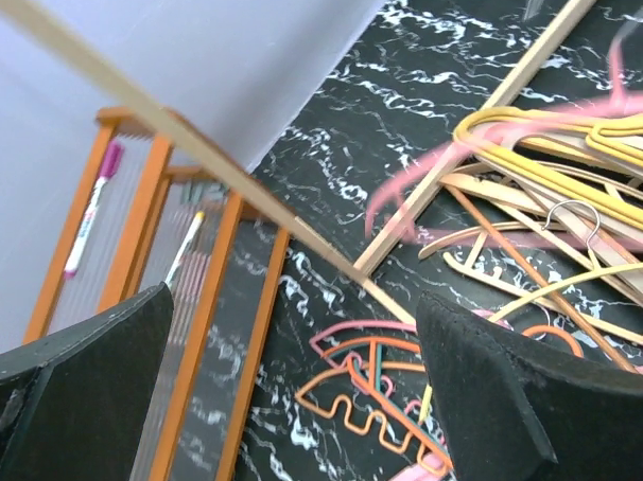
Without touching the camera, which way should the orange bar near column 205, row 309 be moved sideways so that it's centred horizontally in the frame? right
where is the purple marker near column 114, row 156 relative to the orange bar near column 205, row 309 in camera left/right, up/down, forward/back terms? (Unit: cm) left 7.8 centimetres, then up 16.4 centimetres, then back 6.4 centimetres
